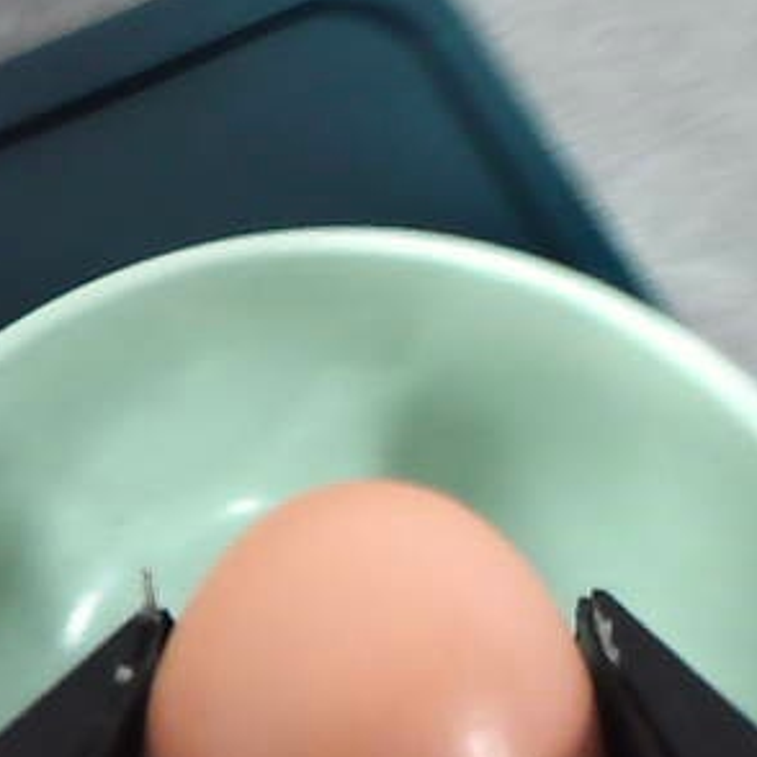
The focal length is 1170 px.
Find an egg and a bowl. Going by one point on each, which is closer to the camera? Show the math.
Egg: pixel (377, 740), depth ≈ 9.2 cm
Bowl: pixel (88, 451), depth ≈ 15.3 cm
Comparison: 9.2 < 15.3
Closer to the camera: egg
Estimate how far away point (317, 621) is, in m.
0.098
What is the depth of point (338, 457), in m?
0.173
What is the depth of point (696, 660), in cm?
15.9
